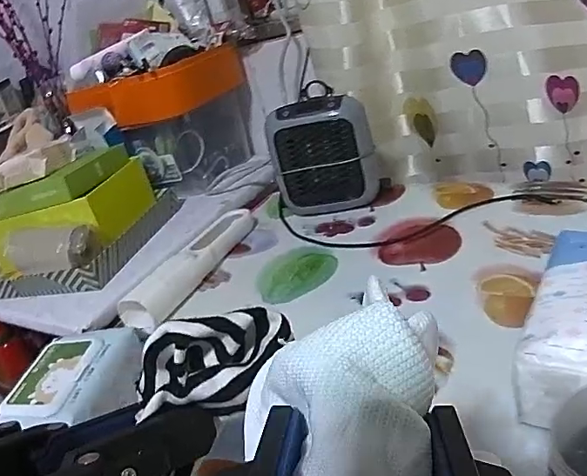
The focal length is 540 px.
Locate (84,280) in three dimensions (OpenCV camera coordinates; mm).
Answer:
(-269, 50, 651)

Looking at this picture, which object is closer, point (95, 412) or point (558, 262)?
point (558, 262)

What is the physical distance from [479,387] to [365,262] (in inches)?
8.24

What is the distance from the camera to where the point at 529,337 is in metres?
0.275

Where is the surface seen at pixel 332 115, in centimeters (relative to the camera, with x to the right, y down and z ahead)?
(4.1, -13.5, 58.0)

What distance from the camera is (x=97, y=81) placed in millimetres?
812

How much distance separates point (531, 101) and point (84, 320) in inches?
23.82

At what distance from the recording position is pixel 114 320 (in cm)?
60.7

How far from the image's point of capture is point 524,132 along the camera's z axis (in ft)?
2.077

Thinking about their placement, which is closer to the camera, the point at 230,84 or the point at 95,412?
the point at 95,412

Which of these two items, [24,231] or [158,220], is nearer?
[24,231]

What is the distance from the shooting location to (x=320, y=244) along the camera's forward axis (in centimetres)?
57.5

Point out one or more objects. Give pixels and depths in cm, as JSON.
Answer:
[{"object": "white sock", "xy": [360, 392], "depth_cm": 10.7}]

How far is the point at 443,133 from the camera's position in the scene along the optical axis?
69.5 centimetres

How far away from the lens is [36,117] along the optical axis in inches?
38.45

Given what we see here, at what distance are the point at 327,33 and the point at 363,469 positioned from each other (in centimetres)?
65.0

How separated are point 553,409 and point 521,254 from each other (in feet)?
0.701

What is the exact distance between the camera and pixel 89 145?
2.728 ft
